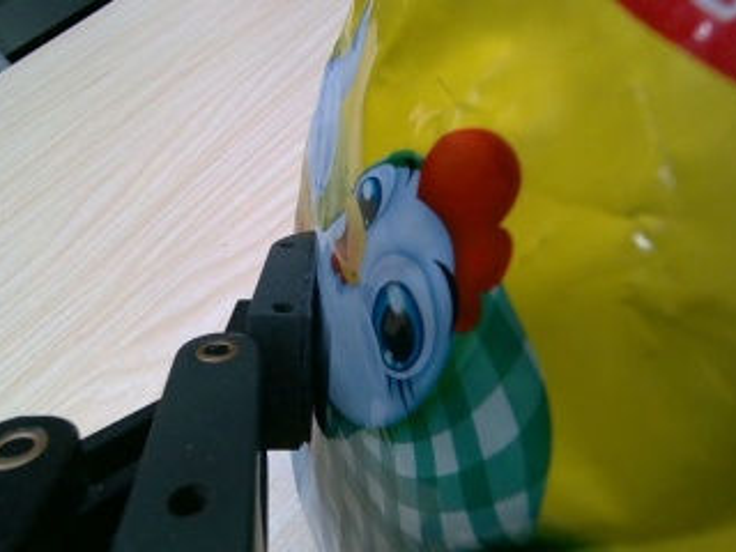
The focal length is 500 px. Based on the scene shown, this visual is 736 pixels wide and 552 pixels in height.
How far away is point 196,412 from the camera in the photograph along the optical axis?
64 mm

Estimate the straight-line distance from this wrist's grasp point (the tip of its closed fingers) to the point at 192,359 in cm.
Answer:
5.2

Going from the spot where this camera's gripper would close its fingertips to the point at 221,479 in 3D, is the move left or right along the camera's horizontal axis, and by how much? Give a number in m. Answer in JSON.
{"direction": "left", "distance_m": 0.023}

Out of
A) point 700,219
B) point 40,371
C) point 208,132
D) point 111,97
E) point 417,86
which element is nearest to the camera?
point 700,219

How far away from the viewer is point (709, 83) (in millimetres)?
43

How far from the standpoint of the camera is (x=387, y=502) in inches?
2.97

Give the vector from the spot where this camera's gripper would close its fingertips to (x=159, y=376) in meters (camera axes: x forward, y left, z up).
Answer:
(0.092, 0.093, -0.034)

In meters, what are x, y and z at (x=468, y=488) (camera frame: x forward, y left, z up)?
(0.063, -0.013, -0.027)

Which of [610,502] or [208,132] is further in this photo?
[208,132]

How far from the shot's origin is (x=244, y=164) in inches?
10.73

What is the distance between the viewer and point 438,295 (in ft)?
0.209

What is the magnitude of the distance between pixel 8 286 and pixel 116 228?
63mm

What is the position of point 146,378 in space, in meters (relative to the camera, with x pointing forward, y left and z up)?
(0.206, 0.093, -0.043)

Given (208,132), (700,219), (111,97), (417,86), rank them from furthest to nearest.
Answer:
1. (111,97)
2. (208,132)
3. (417,86)
4. (700,219)

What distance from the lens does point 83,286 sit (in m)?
0.245

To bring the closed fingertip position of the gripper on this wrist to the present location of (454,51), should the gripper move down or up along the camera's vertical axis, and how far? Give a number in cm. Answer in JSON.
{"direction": "up", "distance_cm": 3.6}

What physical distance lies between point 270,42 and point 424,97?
12.54 inches

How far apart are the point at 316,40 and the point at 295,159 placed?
0.378ft

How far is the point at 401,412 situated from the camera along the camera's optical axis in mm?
70

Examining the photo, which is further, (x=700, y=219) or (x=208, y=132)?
(x=208, y=132)

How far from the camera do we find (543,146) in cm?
5.3

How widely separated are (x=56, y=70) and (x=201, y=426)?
0.441 metres

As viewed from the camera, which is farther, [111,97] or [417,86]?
[111,97]

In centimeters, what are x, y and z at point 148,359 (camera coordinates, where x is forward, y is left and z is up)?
(21.1, 9.5, -3.6)

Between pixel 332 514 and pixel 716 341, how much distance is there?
7.3cm

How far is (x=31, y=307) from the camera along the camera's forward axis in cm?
24.4

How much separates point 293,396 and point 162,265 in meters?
0.181
